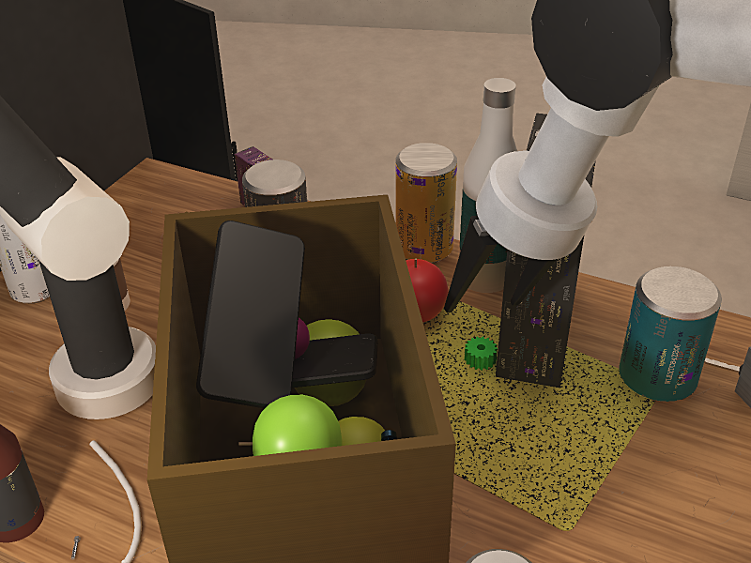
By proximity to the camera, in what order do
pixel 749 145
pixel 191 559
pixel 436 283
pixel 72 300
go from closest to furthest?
pixel 191 559 < pixel 72 300 < pixel 436 283 < pixel 749 145

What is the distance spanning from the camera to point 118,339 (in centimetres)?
83.8

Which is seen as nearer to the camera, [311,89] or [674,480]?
[674,480]

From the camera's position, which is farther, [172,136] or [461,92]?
[461,92]

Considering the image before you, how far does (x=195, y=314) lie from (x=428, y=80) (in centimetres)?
259.3

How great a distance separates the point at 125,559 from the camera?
2.399ft

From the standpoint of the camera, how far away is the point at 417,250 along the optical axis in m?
1.019

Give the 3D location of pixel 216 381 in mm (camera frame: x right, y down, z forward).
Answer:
(-122, 77, 707)

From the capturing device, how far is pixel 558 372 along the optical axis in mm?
866

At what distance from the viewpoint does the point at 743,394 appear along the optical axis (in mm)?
862

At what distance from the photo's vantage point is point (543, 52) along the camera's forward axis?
22.79 inches

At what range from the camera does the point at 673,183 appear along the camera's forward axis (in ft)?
9.109

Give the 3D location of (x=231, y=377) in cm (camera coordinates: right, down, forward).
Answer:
(-11.2, 7.5, 71.3)

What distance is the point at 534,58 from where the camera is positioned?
345.7cm

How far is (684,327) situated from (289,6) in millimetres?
3172

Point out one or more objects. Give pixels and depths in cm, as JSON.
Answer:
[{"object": "phone", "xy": [252, 316], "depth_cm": 74.0}, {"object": "can", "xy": [668, 333], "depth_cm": 80.6}]

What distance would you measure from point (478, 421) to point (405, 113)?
7.880ft

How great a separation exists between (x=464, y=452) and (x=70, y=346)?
0.366 meters
